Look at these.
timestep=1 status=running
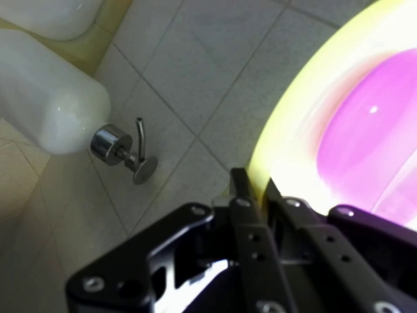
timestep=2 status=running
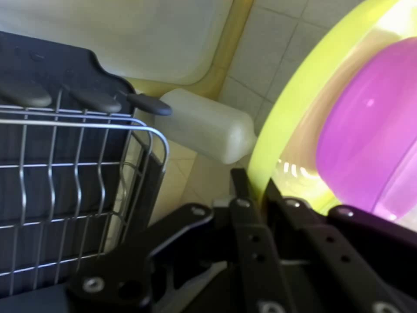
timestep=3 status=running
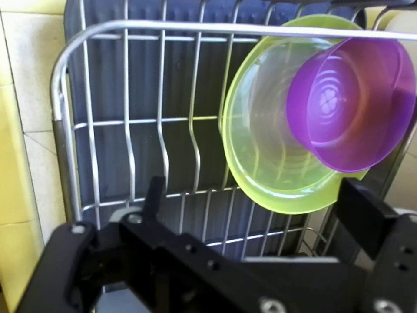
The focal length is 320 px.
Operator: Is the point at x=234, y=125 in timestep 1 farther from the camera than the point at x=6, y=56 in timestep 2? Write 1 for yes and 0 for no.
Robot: 0
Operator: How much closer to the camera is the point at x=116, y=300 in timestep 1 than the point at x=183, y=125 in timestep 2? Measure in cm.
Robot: 34.1
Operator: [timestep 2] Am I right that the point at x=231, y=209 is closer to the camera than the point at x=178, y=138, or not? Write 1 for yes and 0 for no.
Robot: 1
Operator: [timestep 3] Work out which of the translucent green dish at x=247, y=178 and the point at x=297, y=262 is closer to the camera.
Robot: point at x=297, y=262
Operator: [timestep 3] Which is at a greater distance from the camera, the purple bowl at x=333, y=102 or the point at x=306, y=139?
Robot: purple bowl at x=333, y=102
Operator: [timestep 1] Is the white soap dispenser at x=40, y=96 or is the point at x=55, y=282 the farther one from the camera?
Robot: point at x=55, y=282
